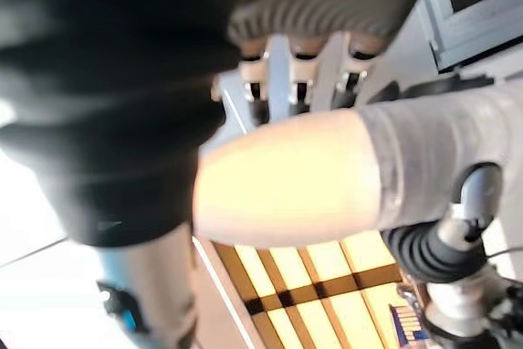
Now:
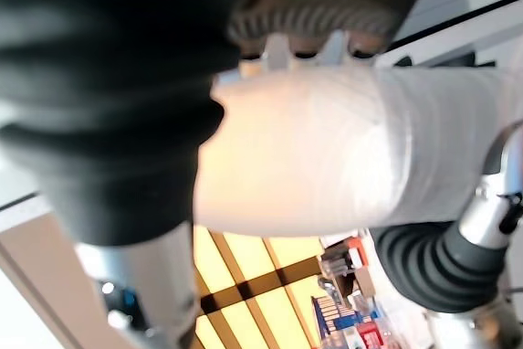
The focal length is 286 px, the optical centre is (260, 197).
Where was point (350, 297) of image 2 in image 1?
hidden
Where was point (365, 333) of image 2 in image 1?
hidden
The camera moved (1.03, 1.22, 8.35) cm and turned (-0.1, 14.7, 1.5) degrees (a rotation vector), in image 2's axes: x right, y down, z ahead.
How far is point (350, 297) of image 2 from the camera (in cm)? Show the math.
Match in image 1: hidden, so can't triangulate
Depth ≈ 92.5 cm
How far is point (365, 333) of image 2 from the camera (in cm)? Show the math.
Match in image 1: hidden, so can't triangulate
Depth ≈ 79.5 cm
